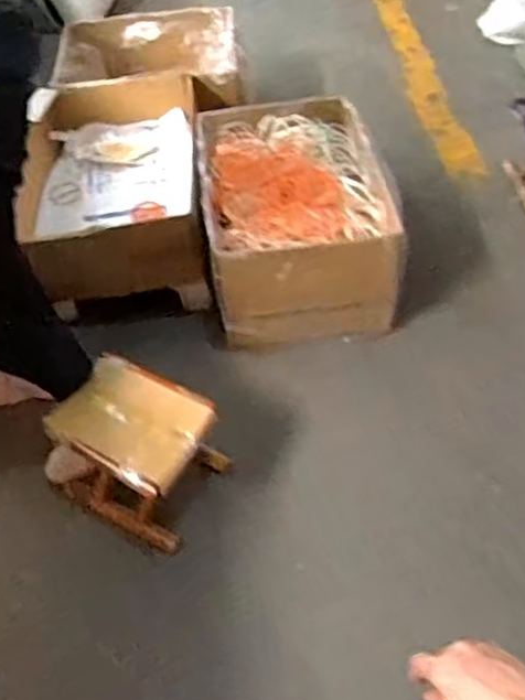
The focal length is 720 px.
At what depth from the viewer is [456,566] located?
144.6cm

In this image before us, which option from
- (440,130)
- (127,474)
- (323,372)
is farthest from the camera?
(440,130)

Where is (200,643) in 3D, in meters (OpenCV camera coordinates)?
(-0.124, 0.553, 1.491)

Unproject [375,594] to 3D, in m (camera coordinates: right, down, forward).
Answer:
(0.213, 0.454, 1.471)

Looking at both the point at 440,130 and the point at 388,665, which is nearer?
the point at 388,665

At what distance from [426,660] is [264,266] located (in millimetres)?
1069

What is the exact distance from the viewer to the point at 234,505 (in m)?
1.57

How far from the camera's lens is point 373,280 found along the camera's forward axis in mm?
1638

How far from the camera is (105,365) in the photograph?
1472mm

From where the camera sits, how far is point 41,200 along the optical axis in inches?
75.10

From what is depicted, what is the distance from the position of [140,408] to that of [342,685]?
62.9 centimetres

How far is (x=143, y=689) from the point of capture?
4.791ft

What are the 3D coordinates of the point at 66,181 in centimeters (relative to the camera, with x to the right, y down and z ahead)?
(-54.0, -47.1, 191.6)

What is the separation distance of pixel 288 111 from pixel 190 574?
1112 mm

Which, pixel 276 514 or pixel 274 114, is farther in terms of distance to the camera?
pixel 274 114

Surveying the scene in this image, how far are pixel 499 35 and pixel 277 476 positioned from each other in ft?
5.82

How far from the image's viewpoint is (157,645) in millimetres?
1490

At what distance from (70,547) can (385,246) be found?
3.010 feet

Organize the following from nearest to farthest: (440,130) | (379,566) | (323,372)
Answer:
(379,566)
(323,372)
(440,130)

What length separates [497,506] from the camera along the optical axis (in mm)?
1487

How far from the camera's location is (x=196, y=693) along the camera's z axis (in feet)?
4.79

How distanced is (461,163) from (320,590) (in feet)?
4.54

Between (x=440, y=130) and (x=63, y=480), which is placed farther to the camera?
(x=440, y=130)
